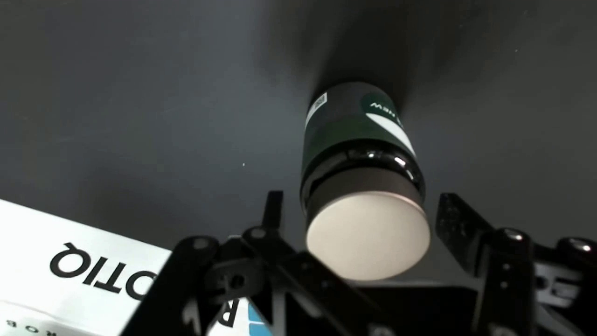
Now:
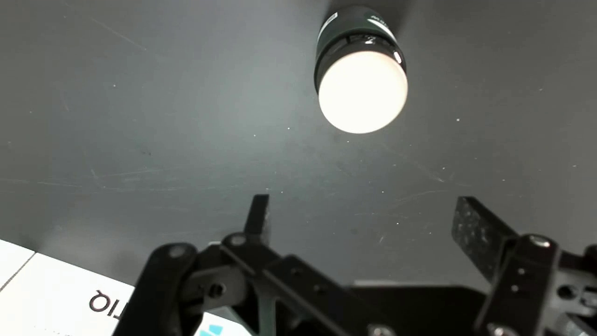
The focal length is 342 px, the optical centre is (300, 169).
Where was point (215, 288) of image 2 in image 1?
on the gripper
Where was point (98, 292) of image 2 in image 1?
[67, 246]
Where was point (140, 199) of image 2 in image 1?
[107, 24]
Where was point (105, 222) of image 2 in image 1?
[54, 99]
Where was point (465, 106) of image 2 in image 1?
out of view
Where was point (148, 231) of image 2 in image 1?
[136, 108]
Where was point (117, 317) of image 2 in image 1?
[104, 288]
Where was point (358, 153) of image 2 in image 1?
out of view
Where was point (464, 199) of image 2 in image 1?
on the gripper
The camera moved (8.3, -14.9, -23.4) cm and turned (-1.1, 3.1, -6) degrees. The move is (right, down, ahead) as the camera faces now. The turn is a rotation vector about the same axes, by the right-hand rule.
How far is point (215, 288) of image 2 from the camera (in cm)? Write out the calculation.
In image 1: it moves with the camera, so can't triangulate
Depth ≈ 11.3 cm
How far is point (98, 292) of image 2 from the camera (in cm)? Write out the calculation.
In image 1: (67, 246)
Lens distortion: small
Without the rotation = (67, 246) rotated by (1.1, -3.1, 6) degrees = (33, 215)
Shift in y = 215 - 292 = -77 px
Pixels from centre = 215 - 169 = 46 px
Depth = (focal length × move down - pixels from centre × move ahead) / shift = (342 × (-14.9) - 46 × (-23.4)) / (-77) = (-5095.8 - (-1076.4)) / (-77) = -4019.4 / (-77) = 52.2 cm
